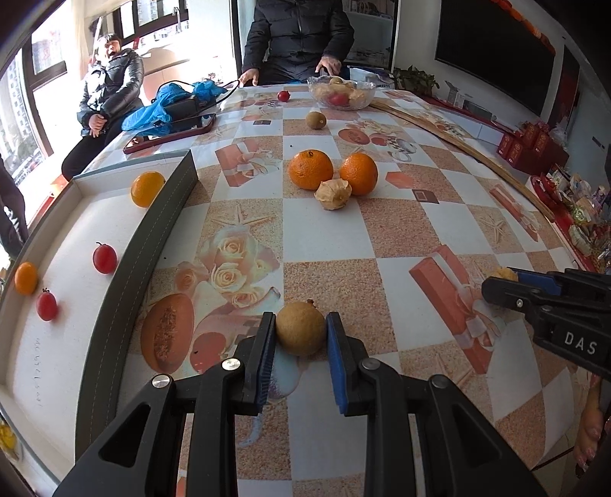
### Estimate the camera-relative 3D coordinates of the kiwi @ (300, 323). Units: mm. Axes: x right, y down, z forward.
(0, 29, 105)

### Compute the position of the phone relative to the camera in mm. Axis convention: x right, y down, z forward.
(-250, -206, 291)

